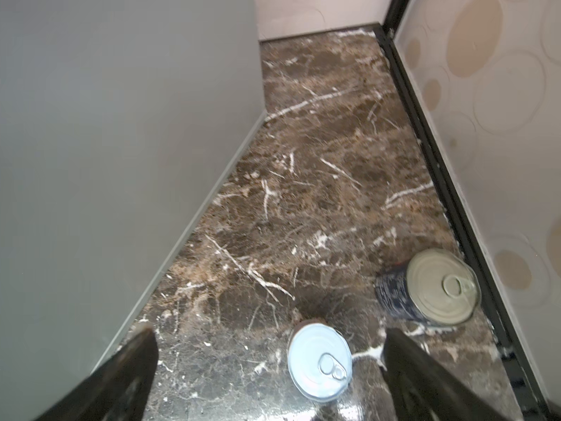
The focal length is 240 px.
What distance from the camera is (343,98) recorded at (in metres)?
0.481

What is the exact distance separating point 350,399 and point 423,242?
9.39 inches

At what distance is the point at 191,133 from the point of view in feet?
0.966

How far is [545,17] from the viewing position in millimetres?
300

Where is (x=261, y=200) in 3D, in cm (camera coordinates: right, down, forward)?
(-3.5, -1.7, 41.3)

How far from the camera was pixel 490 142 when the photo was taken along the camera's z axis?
39.1 centimetres

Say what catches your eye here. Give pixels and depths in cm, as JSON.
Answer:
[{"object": "navy can", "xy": [429, 288], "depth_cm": 26.0}]

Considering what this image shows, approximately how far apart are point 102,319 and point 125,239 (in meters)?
0.112

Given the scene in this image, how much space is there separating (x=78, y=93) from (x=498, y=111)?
525 millimetres

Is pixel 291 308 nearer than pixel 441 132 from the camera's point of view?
Yes

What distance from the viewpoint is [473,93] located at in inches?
16.07

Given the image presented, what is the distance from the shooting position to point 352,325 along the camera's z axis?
0.347 metres

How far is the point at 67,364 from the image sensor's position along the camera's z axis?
27.1 centimetres

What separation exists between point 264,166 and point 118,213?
251 millimetres

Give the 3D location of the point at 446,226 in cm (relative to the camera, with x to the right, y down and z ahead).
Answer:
(26.5, 2.4, 39.1)

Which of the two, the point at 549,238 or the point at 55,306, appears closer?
the point at 55,306

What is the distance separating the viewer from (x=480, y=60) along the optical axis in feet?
1.278

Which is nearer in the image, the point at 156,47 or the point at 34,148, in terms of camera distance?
the point at 34,148
